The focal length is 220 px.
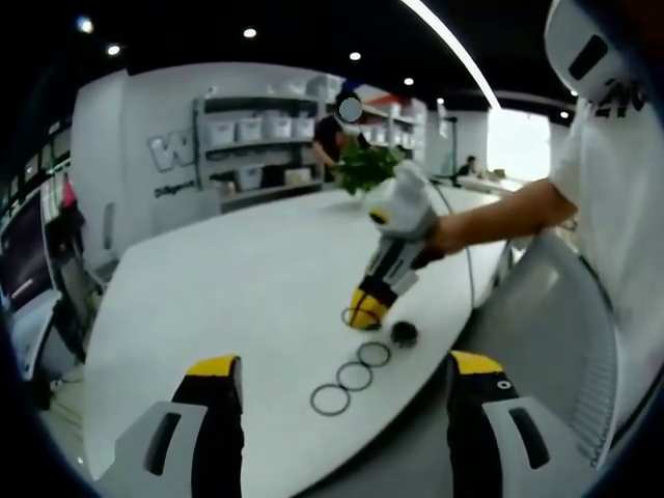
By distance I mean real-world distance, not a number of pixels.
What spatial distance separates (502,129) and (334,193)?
4773 mm

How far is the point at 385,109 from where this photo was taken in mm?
3101

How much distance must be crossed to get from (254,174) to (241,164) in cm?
37.6

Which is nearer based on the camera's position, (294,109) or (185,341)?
(185,341)

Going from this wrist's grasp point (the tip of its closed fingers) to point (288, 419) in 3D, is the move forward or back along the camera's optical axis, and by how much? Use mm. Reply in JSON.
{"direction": "forward", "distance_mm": 73}

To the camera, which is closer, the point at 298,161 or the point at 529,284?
the point at 529,284

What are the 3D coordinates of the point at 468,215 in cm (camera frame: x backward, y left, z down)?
(-26.8, -17.9, -5.6)

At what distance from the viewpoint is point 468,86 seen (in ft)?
9.888

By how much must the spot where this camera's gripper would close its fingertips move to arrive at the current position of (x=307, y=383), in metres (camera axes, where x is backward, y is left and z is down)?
(-0.121, 0.044, 0.098)

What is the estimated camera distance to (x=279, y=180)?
97.42 inches

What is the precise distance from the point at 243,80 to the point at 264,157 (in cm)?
118.3

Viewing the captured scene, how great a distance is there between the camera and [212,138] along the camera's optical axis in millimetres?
1636

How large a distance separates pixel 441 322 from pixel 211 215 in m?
1.289

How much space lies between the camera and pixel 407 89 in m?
3.651

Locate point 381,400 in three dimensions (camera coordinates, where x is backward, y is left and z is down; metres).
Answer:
(-0.211, -0.047, 0.167)

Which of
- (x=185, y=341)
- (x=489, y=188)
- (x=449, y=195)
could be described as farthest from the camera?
(x=489, y=188)

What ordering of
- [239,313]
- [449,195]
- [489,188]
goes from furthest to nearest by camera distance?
1. [489,188]
2. [449,195]
3. [239,313]

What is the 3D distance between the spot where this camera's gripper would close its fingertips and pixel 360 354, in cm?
18.1

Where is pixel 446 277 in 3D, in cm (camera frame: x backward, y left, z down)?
(-44.4, -23.4, 4.8)

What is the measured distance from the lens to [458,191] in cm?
163.0

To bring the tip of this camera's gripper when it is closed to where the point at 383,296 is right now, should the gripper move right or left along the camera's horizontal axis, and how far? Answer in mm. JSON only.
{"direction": "right", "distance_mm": 46}

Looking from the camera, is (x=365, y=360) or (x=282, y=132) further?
(x=282, y=132)

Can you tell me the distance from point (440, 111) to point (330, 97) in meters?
1.434

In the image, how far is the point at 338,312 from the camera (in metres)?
0.361

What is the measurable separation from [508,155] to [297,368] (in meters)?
5.453

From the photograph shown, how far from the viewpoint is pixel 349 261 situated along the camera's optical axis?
53.1 cm

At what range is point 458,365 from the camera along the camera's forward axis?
8.7 centimetres
